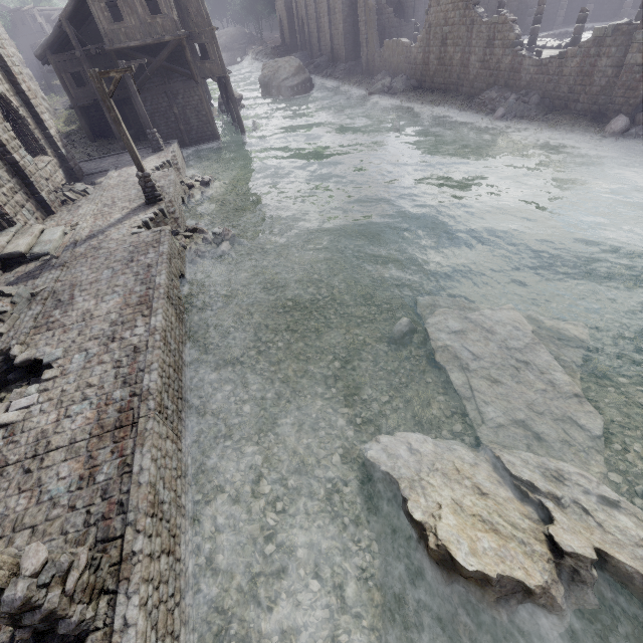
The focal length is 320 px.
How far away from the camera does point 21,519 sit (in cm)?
514

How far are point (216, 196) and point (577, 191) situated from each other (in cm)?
1852

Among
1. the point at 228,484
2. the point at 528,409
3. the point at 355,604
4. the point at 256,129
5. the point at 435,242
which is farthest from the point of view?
the point at 256,129

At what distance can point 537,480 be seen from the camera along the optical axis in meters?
5.66

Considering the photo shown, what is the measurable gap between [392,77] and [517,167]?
23.8 metres

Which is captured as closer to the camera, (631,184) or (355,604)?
(355,604)

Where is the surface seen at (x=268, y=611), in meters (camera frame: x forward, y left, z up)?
(5.29, 0.87, -4.77)

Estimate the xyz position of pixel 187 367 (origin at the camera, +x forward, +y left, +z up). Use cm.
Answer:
(903, 377, -128)

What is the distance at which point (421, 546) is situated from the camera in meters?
5.27

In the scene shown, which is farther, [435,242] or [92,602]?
[435,242]

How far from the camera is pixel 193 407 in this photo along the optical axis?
325 inches

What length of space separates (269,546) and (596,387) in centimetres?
826

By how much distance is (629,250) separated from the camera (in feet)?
37.3

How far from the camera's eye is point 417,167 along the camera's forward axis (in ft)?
64.3

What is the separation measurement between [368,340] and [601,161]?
16156 mm

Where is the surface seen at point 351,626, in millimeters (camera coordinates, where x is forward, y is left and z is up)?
(5117, -472, -4853)

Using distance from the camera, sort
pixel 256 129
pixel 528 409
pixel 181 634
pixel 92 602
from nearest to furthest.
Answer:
pixel 92 602, pixel 181 634, pixel 528 409, pixel 256 129

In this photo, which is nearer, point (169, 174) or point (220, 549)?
point (220, 549)

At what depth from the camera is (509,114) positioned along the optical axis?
21.4m

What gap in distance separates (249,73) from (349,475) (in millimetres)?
68615

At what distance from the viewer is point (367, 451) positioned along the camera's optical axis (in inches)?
266

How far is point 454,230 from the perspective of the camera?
1388 centimetres

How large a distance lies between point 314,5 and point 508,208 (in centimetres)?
4817
